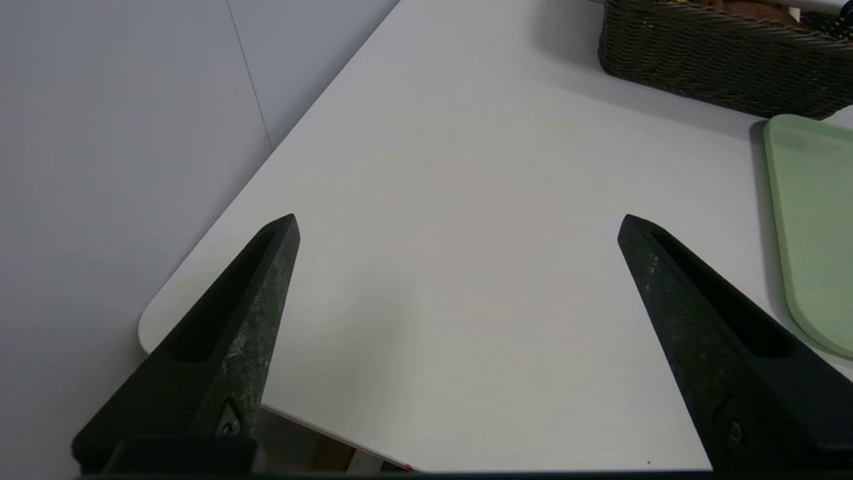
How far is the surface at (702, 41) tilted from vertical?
24 degrees
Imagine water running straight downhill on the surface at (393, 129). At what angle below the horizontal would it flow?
0 degrees
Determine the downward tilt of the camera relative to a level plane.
56 degrees
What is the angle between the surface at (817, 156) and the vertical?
90 degrees
